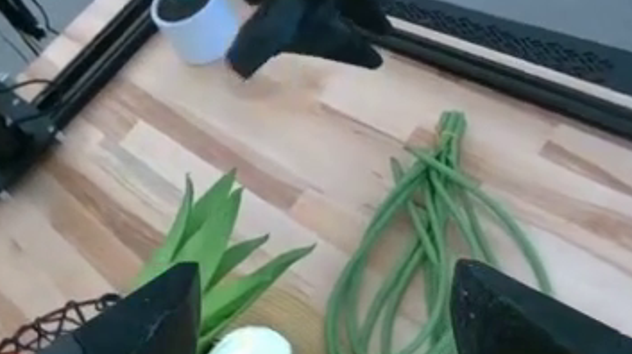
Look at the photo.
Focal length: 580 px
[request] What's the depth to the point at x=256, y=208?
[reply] approx. 62.1 centimeters
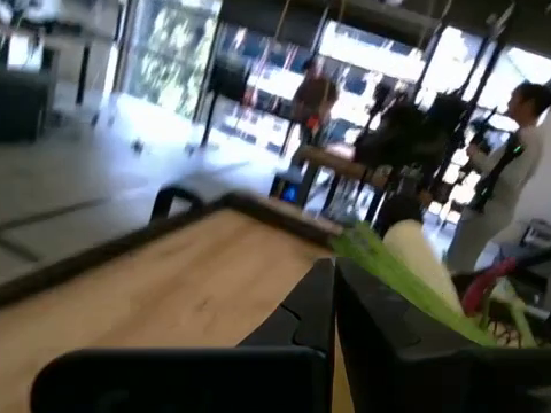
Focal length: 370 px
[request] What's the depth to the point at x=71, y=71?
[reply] approx. 443.0 centimeters
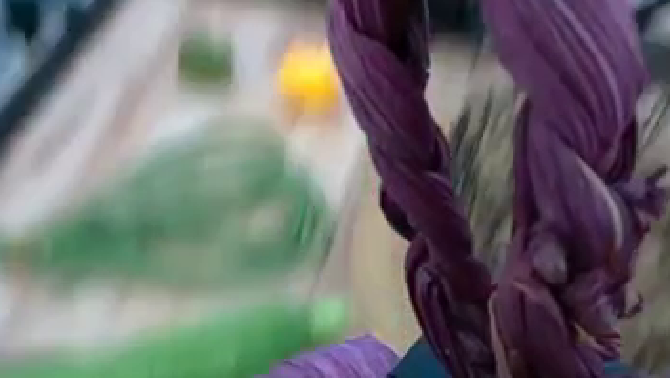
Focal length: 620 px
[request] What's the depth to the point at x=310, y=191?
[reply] approx. 59.2 centimeters
